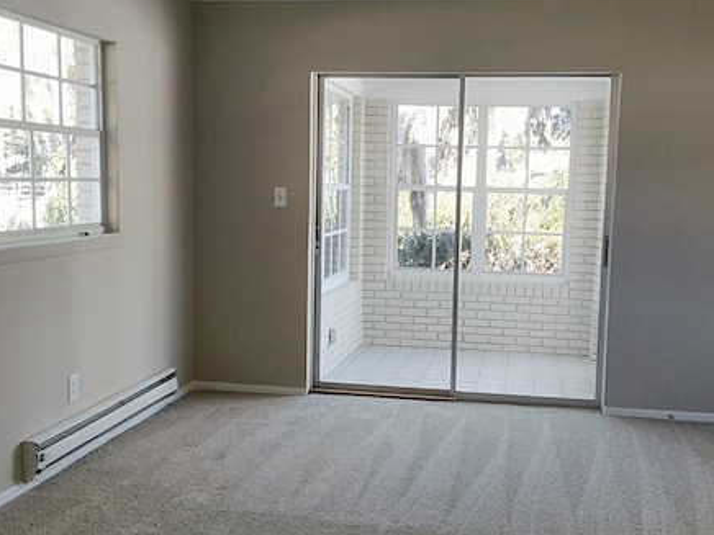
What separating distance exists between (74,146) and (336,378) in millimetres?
2436

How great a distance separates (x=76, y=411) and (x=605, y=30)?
3464 millimetres

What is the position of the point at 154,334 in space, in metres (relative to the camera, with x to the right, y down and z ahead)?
(-1.15, 0.38, 4.86)

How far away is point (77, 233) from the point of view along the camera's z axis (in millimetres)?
4101

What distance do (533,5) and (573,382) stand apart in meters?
2.58

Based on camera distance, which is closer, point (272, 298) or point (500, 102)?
point (272, 298)

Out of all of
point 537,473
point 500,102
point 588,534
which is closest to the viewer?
point 588,534

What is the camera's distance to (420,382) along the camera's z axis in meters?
5.73

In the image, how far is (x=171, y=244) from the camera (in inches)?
198

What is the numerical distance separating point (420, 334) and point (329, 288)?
1231 mm

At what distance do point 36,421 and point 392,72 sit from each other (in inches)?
108

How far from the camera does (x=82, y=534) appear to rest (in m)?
3.16

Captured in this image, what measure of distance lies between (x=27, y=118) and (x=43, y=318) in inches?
33.8

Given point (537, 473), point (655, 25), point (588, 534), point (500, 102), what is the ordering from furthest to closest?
point (500, 102) > point (655, 25) > point (537, 473) > point (588, 534)

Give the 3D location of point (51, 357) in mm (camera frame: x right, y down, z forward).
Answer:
(-1353, 401, 3809)

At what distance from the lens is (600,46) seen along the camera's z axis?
15.7 ft

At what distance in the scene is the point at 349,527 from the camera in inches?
127

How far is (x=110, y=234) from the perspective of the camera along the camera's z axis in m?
4.30

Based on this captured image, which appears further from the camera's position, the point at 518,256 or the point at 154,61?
the point at 518,256

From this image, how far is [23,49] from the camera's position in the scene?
366cm

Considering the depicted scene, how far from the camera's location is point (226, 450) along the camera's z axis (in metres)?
4.14

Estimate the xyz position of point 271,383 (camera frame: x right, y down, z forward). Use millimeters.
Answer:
(-538, 730, 5334)
